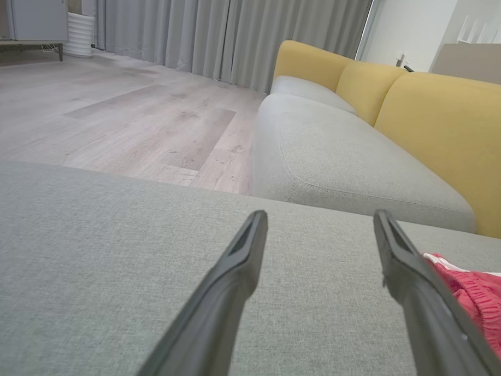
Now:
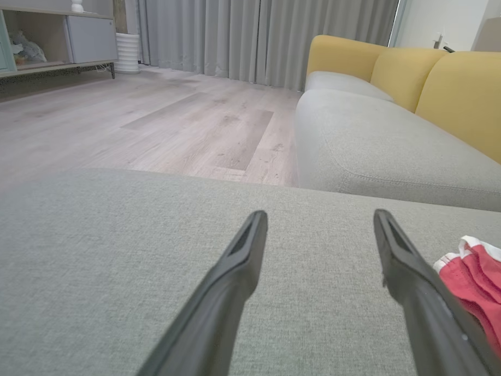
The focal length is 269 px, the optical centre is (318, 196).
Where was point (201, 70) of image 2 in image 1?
[162, 62]
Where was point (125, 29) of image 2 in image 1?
[79, 9]
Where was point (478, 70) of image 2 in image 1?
[432, 91]
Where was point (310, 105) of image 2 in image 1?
[271, 109]
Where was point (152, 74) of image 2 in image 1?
[106, 60]
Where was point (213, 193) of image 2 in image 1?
[142, 197]
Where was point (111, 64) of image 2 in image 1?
[59, 45]
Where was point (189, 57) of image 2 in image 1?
[149, 47]
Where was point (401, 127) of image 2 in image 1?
[357, 139]
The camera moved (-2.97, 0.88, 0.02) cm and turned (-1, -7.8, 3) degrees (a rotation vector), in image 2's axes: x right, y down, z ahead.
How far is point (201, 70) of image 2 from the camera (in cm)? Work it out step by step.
Match in image 1: (162, 62)
Lens distortion: small
Corrected for the turn = (162, 62) rotated by (1, 7.8, -3) degrees = (200, 72)
Disparity in y = 72 - 70 = 2 px, too small to triangulate
Estimated depth: about 324.8 cm
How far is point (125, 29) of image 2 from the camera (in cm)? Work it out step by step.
Match in image 1: (79, 9)
Lens distortion: too large to triangulate
Estimated depth: about 248.2 cm
